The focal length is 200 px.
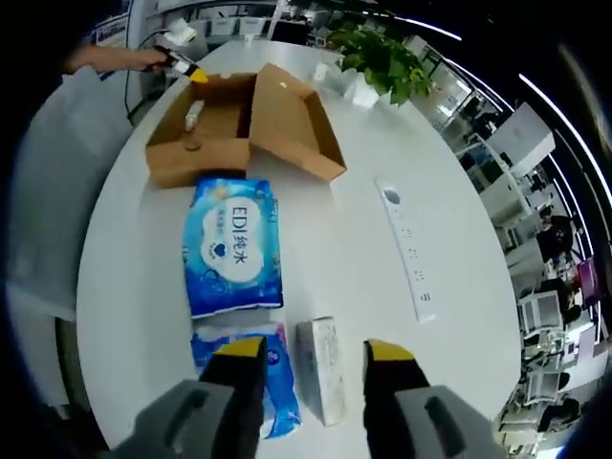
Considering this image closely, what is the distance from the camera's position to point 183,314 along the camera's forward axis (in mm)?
195

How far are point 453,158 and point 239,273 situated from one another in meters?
0.98

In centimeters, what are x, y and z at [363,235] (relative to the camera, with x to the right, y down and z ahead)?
(8.1, -1.7, 32.6)

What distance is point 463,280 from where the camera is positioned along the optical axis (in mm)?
375

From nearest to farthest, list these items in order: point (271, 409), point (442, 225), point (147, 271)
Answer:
1. point (271, 409)
2. point (147, 271)
3. point (442, 225)

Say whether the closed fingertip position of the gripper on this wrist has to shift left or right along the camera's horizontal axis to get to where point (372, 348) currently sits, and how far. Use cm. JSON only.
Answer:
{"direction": "right", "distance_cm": 2.0}

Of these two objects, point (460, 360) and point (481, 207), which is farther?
point (481, 207)

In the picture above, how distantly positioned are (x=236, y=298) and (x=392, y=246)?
0.27 metres

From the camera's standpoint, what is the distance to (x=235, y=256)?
0.704 ft

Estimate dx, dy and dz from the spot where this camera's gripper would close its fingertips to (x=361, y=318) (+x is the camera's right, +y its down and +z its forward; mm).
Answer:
(55, 47, 137)

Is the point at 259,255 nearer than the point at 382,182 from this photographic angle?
Yes

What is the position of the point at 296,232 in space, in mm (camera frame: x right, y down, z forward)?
(-25, -19, 289)

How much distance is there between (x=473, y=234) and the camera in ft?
1.58

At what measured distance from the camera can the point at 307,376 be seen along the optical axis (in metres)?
0.19

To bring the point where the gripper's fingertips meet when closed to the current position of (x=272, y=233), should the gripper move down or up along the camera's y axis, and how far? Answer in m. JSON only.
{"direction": "up", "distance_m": 0.070}

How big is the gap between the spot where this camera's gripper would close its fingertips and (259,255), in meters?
0.13

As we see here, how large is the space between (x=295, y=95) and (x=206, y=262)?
449 mm

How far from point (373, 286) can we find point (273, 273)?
15.5 centimetres

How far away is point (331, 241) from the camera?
30.1cm

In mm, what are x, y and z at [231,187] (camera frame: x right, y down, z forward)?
(-110, -78, 244)

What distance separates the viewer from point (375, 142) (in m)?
0.48

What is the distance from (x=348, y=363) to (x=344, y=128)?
517 millimetres

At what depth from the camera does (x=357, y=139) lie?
453 millimetres

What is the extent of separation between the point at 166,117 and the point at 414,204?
52.8 centimetres

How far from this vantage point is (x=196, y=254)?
20.0cm

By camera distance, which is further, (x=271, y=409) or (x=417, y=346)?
(x=417, y=346)

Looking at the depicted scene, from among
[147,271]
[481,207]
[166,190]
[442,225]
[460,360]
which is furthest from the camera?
[481,207]
